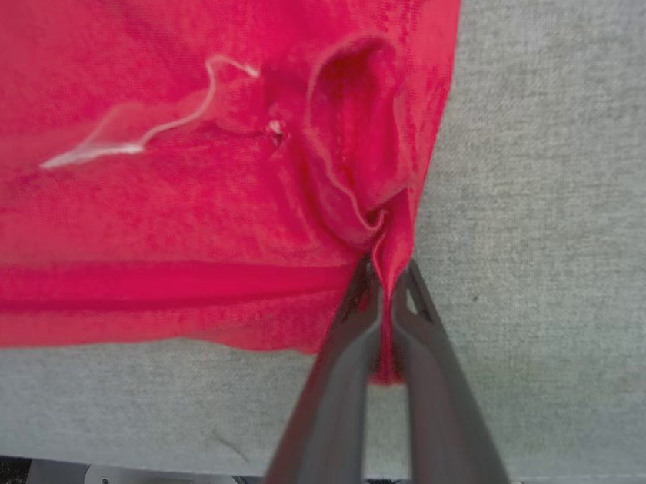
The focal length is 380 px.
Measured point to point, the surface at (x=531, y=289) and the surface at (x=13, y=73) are 146 millimeters apart.
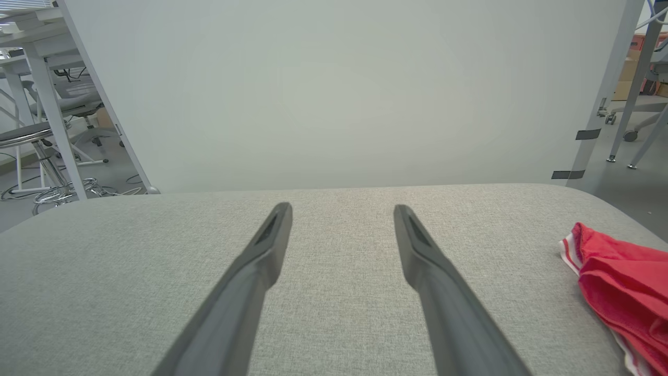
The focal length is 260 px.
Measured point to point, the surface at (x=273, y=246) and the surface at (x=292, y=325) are 172 millimeters apart.
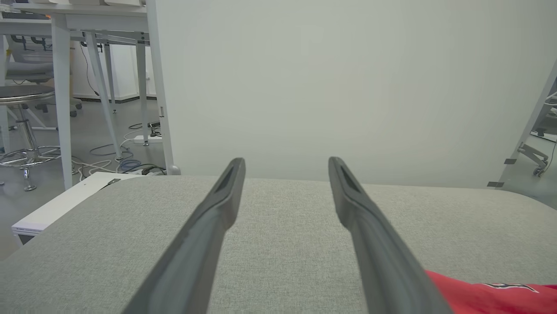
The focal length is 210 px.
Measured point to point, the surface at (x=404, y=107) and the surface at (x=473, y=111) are 220 millimeters apart.
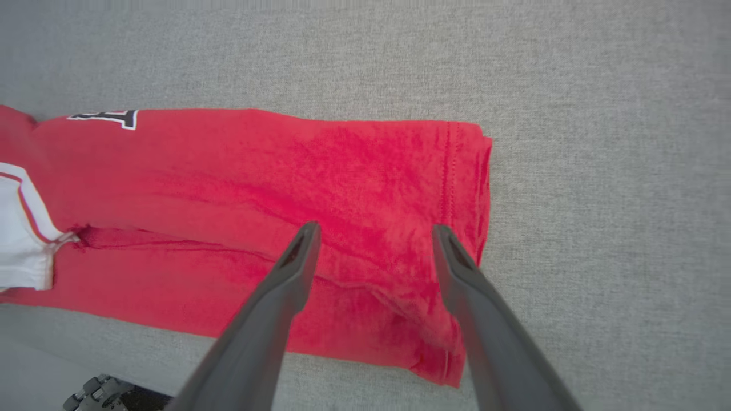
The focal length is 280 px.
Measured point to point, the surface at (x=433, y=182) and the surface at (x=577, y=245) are 81 millimeters apart.
